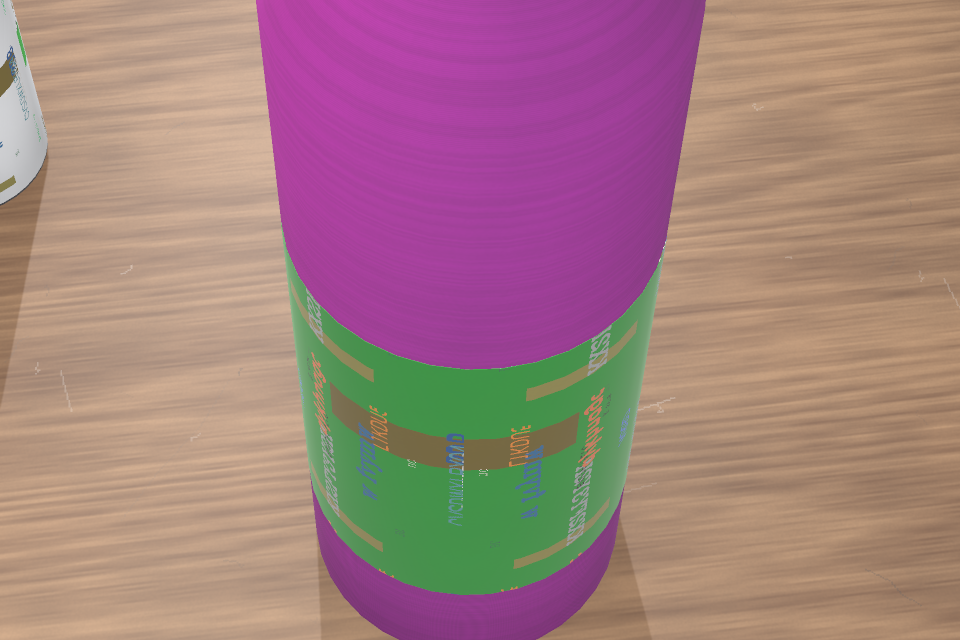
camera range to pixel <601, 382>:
45.5 centimetres
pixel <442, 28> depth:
35.2 centimetres
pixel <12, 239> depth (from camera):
63.3 centimetres
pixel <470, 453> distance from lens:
46.0 centimetres
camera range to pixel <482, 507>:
48.4 centimetres
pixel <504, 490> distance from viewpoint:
47.7 centimetres
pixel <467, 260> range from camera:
39.4 centimetres
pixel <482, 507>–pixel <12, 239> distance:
22.2 centimetres
